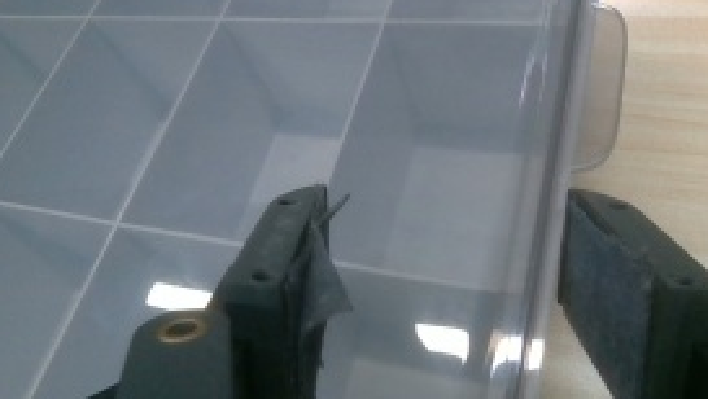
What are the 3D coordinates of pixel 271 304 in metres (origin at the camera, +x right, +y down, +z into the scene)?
(-0.010, 0.013, 0.073)

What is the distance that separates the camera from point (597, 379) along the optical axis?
168 mm

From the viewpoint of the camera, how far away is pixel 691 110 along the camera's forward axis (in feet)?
0.64

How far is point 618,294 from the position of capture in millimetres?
78

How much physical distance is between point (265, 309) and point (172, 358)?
0.043 ft

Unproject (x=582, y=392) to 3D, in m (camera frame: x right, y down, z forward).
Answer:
(0.070, 0.059, 0.167)

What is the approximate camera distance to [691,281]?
0.07 meters

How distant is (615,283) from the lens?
0.08m

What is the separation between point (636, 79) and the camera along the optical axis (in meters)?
0.21

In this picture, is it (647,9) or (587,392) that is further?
(647,9)

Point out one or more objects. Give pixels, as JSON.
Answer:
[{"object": "lid", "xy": [105, 76]}]

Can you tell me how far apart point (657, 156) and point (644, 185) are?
12 mm

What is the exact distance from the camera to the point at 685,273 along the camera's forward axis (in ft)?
0.23

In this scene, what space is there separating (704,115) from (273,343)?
186mm

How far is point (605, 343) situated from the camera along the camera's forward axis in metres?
0.08
